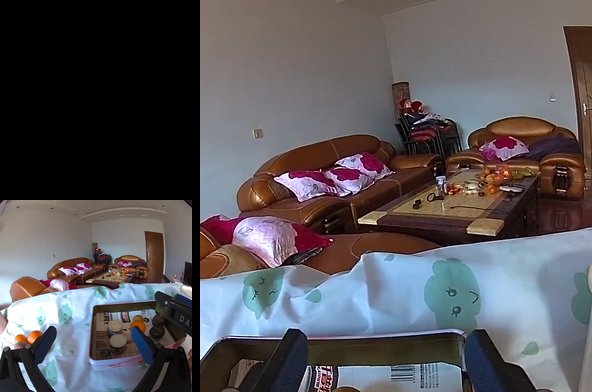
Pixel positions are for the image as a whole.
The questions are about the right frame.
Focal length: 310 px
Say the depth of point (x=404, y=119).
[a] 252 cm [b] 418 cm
[b] 418 cm
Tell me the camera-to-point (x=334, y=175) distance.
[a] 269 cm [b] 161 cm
[a] 269 cm
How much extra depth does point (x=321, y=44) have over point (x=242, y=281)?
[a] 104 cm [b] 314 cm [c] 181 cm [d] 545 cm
[b] 314 cm
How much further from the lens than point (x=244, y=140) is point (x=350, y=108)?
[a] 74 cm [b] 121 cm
[b] 121 cm
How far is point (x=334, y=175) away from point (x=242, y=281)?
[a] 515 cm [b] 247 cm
[b] 247 cm
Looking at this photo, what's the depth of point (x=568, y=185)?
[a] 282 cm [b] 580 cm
[a] 282 cm
